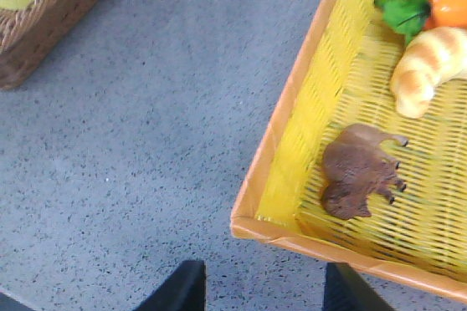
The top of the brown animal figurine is 4 cm above the tabletop.
